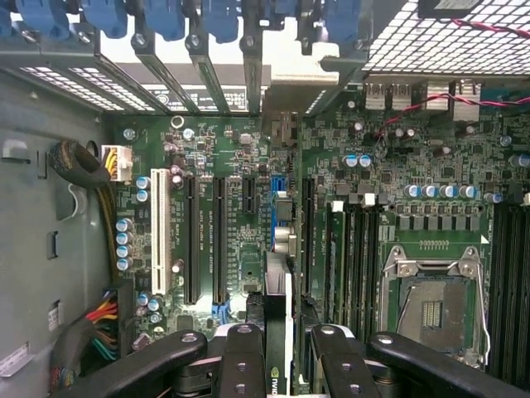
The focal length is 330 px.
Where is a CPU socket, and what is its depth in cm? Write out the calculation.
Location: (431, 308)
Edges: (379, 305), (484, 306)
Apparent size = √((484 - 379)² + (306 - 305)²) = 105 px
Real size ≈ 7.8 cm
Distance = focal length · real size / apparent size = 330 · 7.8 / 105 = 24.5 cm
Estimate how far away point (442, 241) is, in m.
0.238
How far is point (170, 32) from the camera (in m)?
0.114
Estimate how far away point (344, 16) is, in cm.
10.9
